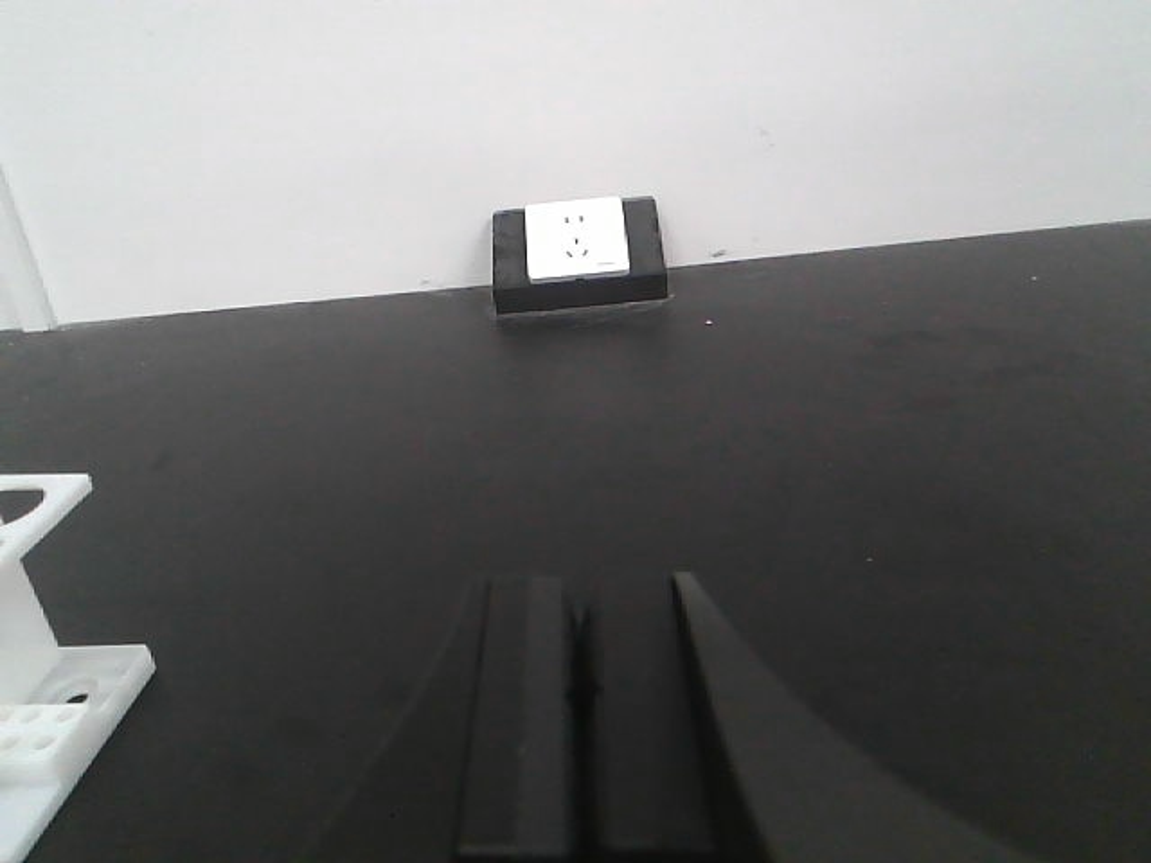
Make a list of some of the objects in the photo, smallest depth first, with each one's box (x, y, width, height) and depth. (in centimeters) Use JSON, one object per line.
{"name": "white plastic holder", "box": [0, 475, 155, 388], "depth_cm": 33.8}
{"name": "black white power socket", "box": [493, 198, 174, 117], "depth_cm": 74.9}

